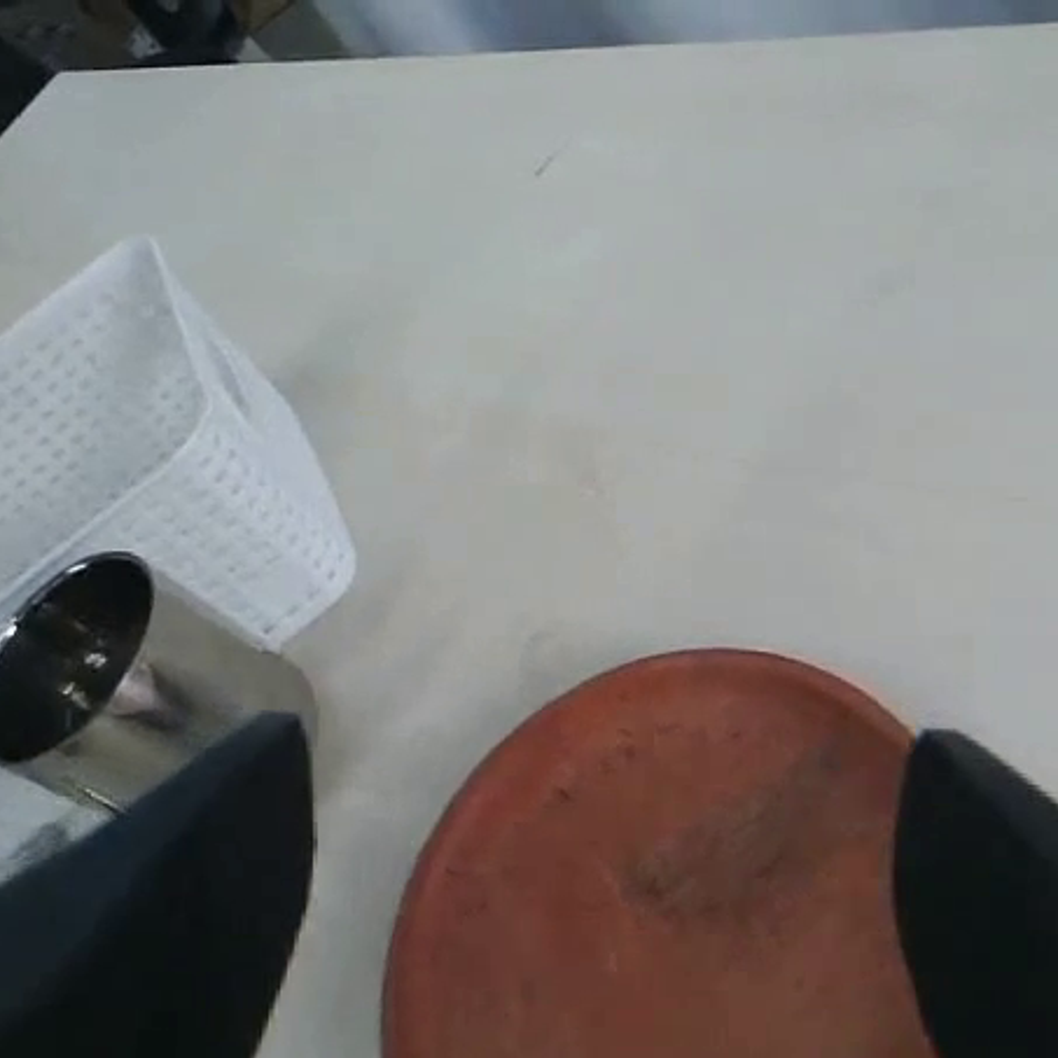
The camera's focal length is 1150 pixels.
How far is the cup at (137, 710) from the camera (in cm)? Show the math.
Real span ≈ 6.7 cm
Edge pixels: (76, 799), (208, 609)
Span in pixels = √((208 - 76)² + (799 - 609)²) = 231 px
Distance = focal length × real span / span in pixels = 1150 × 6.7 / 231 = 33.4 cm
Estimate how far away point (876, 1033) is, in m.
0.242
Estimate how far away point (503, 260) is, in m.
0.475
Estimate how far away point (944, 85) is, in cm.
40.3
